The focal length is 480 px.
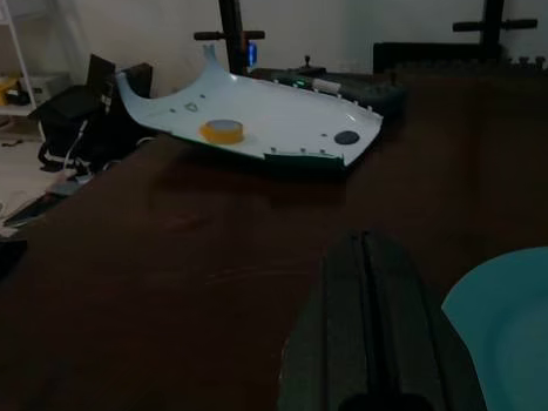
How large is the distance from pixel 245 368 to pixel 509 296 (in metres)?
0.169

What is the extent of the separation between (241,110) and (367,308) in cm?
53.8

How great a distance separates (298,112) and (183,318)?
331 millimetres

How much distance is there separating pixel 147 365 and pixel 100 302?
0.075 m

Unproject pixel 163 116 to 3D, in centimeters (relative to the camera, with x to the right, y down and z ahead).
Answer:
(-12.6, -10.2, 56.1)

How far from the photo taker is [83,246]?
1.346 ft

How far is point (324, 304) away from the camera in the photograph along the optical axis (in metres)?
0.081

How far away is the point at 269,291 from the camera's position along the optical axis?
340 millimetres

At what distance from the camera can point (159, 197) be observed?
0.468 metres

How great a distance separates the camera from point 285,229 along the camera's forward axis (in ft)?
1.322

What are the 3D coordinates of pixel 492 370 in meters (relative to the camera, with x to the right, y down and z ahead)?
(0.118, 0.089, 0.256)

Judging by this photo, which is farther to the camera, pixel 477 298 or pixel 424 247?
pixel 424 247

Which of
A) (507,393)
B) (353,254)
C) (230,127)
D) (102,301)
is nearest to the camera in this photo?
(353,254)

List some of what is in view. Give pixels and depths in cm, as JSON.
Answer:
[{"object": "desk", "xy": [169, 262], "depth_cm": 38.0}]

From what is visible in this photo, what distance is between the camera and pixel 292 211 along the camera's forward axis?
42.6cm

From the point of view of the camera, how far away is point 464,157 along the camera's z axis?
48.7 centimetres

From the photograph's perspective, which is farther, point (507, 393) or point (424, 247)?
point (424, 247)

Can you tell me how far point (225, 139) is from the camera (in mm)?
535
